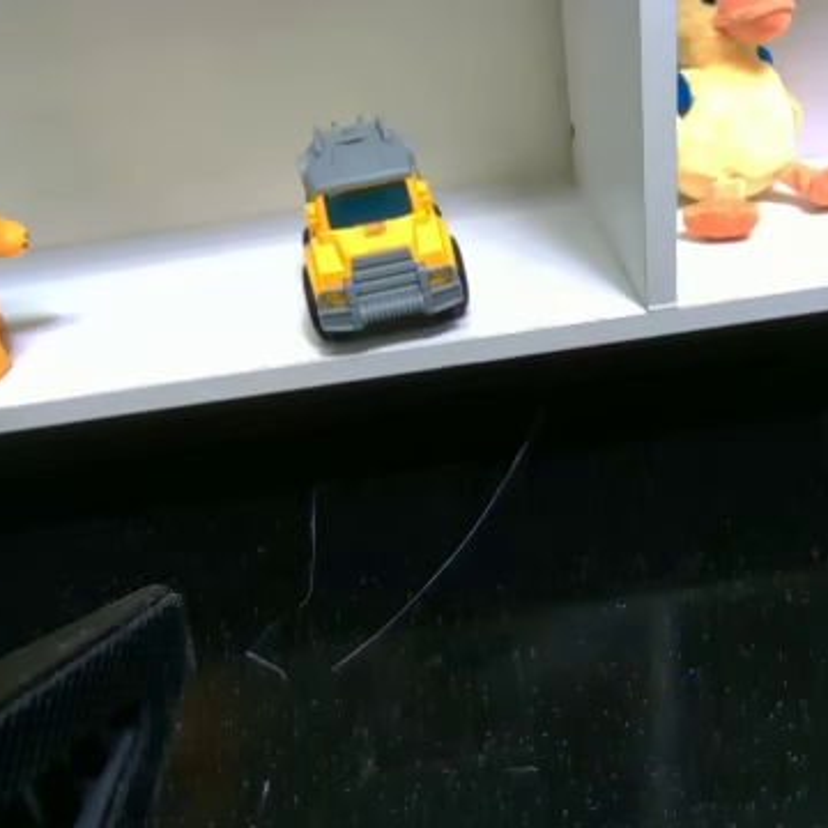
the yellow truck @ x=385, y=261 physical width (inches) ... 2
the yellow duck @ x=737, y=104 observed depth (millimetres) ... 338
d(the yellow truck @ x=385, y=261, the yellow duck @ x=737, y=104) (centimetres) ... 18
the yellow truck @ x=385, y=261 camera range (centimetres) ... 28
